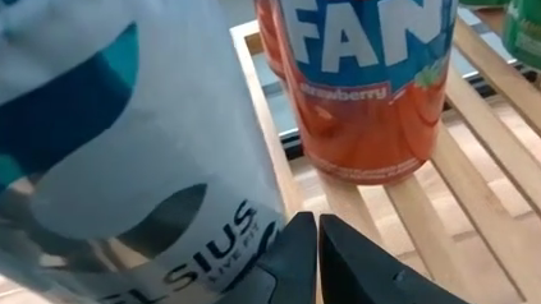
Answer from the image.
- what is the distance from camera to the point at <331, 170> minus the distance to the point at <372, 24>
Give it in inches. Reply in plain English.
- Compared with the point at <372, 24>, the point at <331, 170> is farther from the lens by 2.5in.
- what depth is the orange Fanta can at <363, 46> at
Give it in inches. Reply in plain English.
- From the viewpoint of this photo, the orange Fanta can at <363, 46> is 5.0in away.
- how far away is the point at <461, 72> from the camera in this shot
Give it in inches. Reply in plain English.
- Measured from the camera, the point at <461, 72> is 9.3in away.
- In this picture, how far from the camera is the point at <388, 72> in inches? Reply in plain English.
- Seen from the camera, the point at <388, 72> lies at a depth of 5.3in.
- Which is nearer to the camera, would you say: the point at <310, 14> or the point at <340, 189>? Reply in plain English.
- Between the point at <310, 14> and the point at <340, 189>, the one that comes first in depth is the point at <310, 14>.
